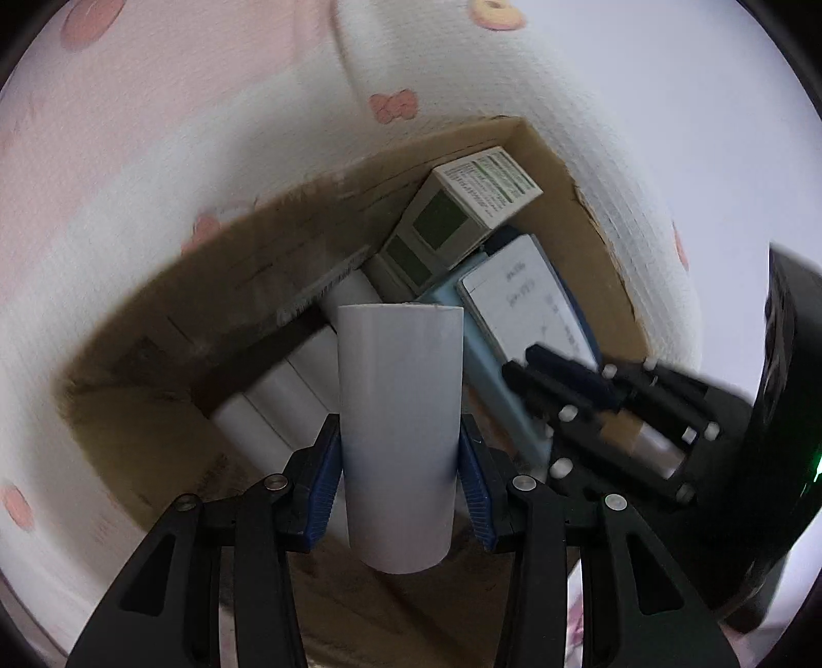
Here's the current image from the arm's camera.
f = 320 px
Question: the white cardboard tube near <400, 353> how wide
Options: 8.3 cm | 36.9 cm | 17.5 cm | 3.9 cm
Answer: 3.9 cm

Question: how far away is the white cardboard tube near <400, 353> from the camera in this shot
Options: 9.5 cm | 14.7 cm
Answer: 9.5 cm

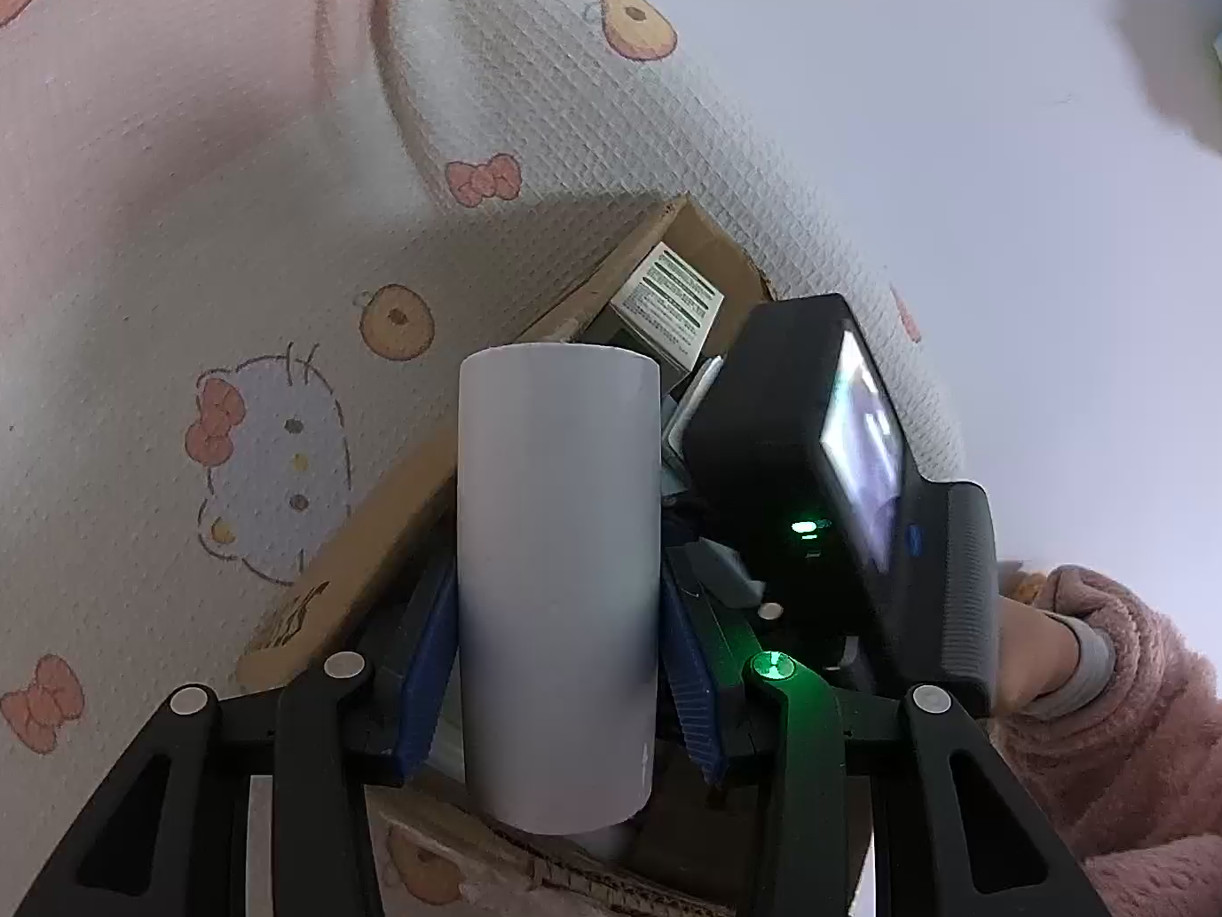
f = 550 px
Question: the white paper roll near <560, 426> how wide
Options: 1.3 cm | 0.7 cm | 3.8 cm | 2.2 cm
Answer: 3.8 cm

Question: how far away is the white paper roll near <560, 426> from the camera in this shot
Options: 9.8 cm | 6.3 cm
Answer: 9.8 cm

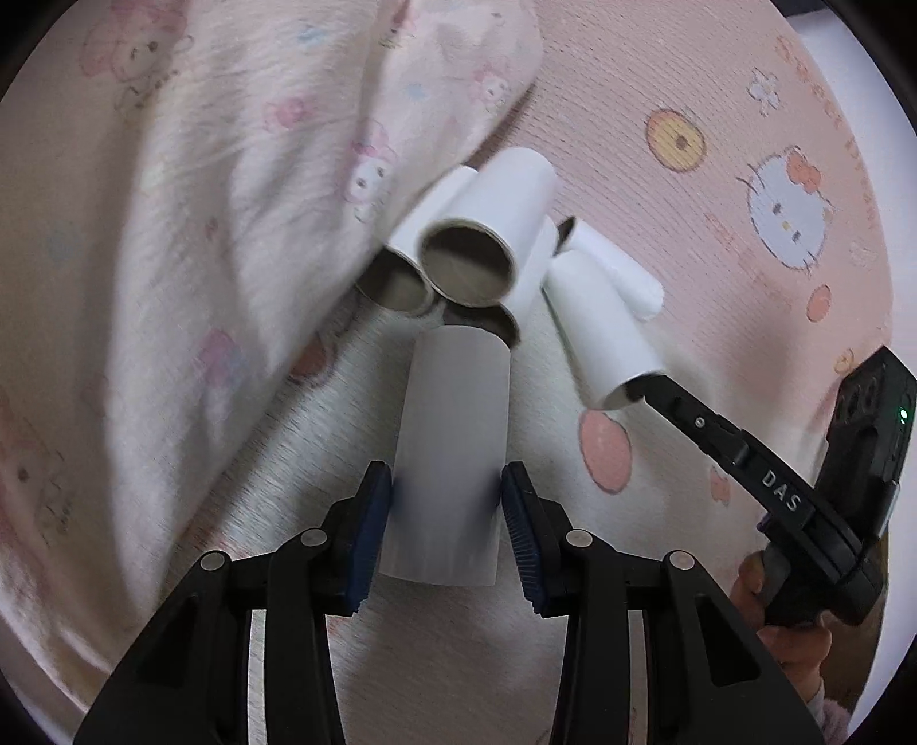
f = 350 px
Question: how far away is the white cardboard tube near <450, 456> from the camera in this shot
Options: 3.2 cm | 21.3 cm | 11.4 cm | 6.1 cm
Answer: 11.4 cm

